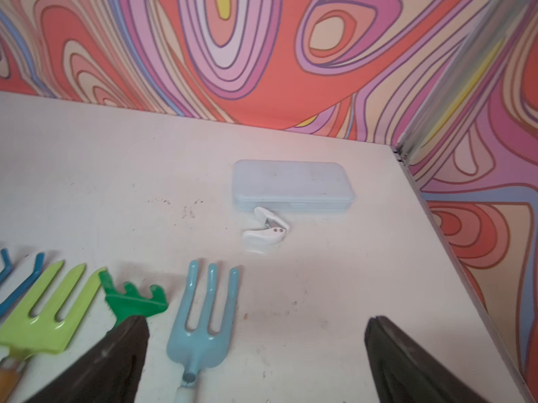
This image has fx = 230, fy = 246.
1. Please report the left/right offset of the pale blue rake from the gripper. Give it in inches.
2.7 inches to the left.
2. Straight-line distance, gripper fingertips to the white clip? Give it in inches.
About 8.8 inches.
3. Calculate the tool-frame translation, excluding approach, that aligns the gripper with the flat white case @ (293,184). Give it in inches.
1.9 inches to the right; 2.3 inches down.
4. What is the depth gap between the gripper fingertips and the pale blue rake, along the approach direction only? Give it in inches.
About 4.1 inches.
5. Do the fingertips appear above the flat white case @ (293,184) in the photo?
No.
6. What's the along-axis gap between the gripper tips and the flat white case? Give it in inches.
About 11.3 inches.
